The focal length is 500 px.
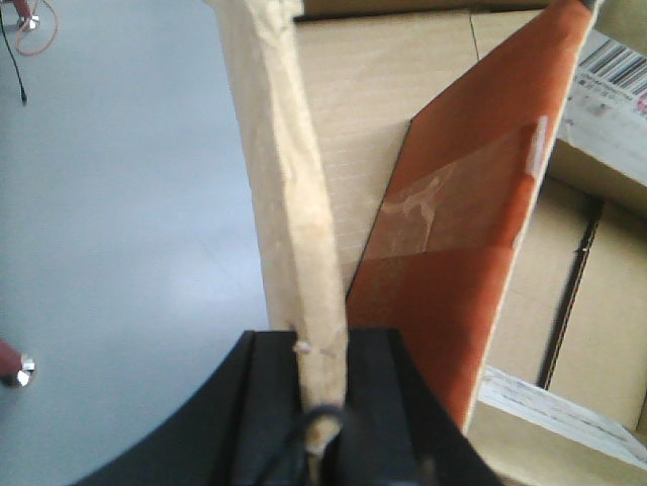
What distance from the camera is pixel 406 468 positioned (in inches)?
2.82

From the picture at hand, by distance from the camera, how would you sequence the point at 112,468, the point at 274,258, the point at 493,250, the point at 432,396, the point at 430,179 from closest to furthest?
the point at 112,468
the point at 432,396
the point at 274,258
the point at 493,250
the point at 430,179

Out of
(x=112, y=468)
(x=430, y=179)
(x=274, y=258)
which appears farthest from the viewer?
(x=430, y=179)

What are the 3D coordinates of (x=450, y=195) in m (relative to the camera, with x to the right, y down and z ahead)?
(0.064, -0.011, 0.228)

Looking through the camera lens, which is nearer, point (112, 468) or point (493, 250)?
point (112, 468)

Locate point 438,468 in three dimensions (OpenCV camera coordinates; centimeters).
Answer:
(1.8, 3.5, 7.2)

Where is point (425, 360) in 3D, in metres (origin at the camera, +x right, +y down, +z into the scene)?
(0.043, 0.052, 0.187)

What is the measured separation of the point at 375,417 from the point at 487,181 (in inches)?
5.18

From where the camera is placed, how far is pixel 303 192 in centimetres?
11.4

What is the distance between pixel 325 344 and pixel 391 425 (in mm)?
22

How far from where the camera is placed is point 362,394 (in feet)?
0.294

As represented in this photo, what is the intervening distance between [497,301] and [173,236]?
114.1cm

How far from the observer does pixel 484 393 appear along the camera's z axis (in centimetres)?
26.2

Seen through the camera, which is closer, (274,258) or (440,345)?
(274,258)

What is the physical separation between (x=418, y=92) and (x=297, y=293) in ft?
0.787

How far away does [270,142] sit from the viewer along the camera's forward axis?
11.5 cm

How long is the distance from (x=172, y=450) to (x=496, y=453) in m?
0.217

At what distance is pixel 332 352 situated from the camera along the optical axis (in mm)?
98

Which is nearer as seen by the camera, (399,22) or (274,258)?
(274,258)

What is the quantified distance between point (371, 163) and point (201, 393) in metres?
0.230

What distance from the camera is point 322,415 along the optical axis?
8.6 centimetres

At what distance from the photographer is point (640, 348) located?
0.298 m

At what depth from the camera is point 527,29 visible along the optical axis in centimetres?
22.1
